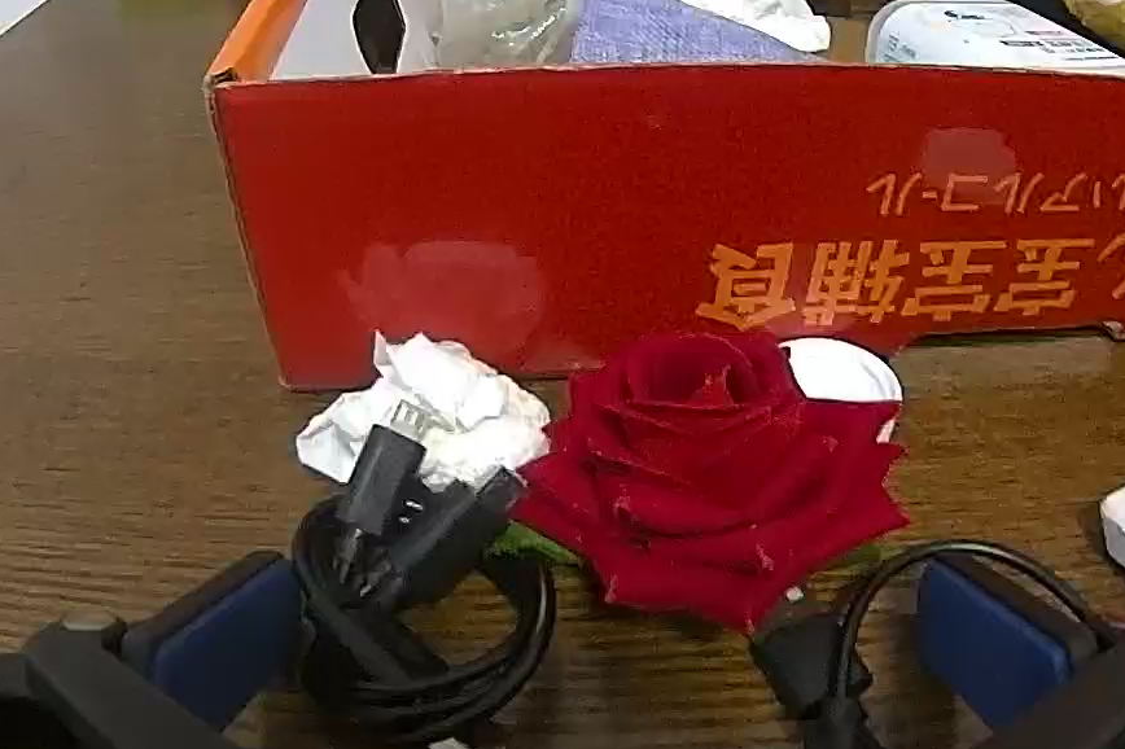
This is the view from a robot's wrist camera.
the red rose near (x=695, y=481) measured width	5 cm
